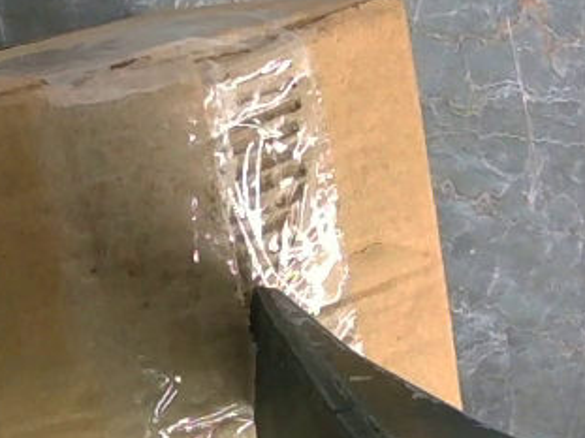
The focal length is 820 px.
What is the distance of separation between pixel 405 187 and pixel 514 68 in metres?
0.223

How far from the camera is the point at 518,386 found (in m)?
0.406

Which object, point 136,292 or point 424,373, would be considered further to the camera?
point 424,373

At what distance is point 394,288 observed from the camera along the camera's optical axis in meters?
0.165

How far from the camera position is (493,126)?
365mm

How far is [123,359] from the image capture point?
13.7 centimetres

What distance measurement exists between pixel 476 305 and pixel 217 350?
9.84 inches

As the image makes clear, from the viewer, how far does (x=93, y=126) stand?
12.6cm

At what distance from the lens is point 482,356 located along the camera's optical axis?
0.387 metres

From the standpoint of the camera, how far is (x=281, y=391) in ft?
0.393

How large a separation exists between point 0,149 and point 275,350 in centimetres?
5.2

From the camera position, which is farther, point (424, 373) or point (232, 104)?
point (424, 373)

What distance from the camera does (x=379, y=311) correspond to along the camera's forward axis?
0.537ft

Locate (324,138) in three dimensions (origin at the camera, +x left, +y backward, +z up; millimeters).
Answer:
(-5, -148, 14)

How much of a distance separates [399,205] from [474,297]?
225 millimetres

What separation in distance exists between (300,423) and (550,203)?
30.8 cm

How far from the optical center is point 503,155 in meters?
0.371

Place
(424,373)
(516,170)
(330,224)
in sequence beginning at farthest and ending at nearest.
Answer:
(516,170) → (424,373) → (330,224)

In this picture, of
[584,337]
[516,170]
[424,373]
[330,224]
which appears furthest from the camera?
[584,337]

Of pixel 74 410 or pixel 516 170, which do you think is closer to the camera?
pixel 74 410

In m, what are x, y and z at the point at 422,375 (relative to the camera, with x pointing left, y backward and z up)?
(-0.025, -0.173, -0.031)

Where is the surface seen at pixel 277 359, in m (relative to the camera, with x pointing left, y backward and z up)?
(0.003, -0.123, -0.021)
